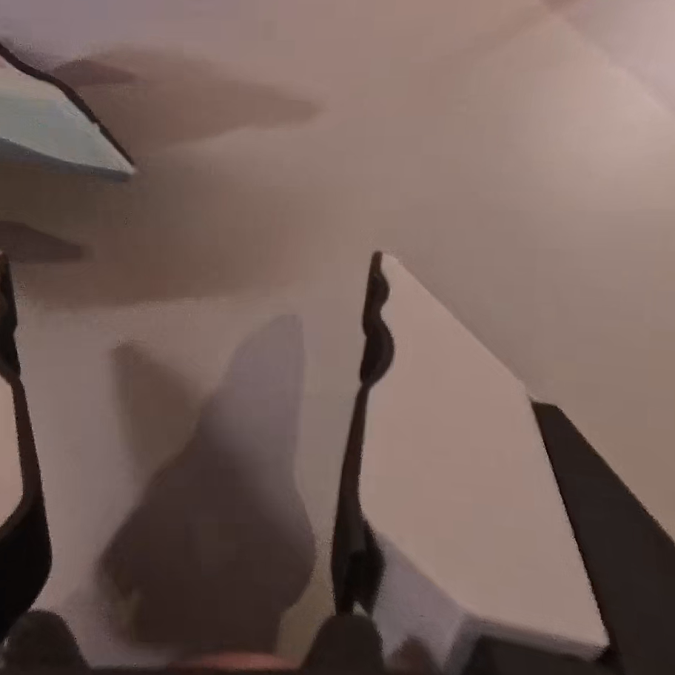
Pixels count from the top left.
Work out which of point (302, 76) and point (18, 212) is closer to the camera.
Point (18, 212)
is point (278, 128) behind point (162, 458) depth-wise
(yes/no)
Yes
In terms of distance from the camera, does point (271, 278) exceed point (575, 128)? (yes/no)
No
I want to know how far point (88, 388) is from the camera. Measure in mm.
Around 164mm
